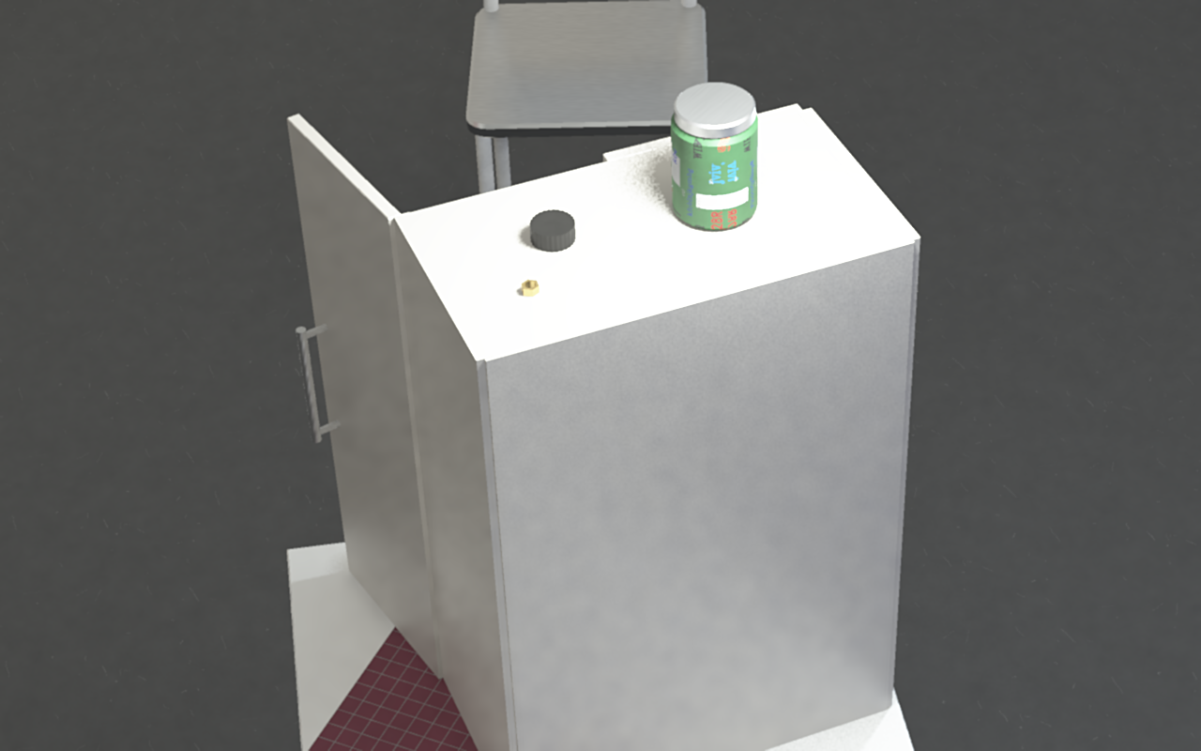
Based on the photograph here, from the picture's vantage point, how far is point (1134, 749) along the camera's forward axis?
394.0 centimetres

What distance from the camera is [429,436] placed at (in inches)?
102.24

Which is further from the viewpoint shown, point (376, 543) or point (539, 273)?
point (376, 543)

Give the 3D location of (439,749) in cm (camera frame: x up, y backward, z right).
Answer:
(-41.9, -281.3, -18.1)

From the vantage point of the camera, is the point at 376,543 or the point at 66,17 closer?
the point at 376,543

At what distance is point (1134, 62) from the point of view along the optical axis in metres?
5.43

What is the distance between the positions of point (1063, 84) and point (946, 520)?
4.588 feet

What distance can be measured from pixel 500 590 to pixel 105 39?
3450mm

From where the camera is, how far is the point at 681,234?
243.3 centimetres

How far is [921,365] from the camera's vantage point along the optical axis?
4674mm

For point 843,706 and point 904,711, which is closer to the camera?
point 843,706

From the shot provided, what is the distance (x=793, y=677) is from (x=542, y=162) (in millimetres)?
2617

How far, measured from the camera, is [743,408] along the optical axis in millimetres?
2459

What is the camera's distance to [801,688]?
275.5 cm

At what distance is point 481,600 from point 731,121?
0.57 m

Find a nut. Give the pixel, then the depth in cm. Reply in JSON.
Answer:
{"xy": [530, 287], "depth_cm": 237.5}

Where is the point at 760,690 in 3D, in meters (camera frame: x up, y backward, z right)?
(-0.343, -2.730, 0.174)

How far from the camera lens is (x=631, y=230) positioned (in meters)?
2.44
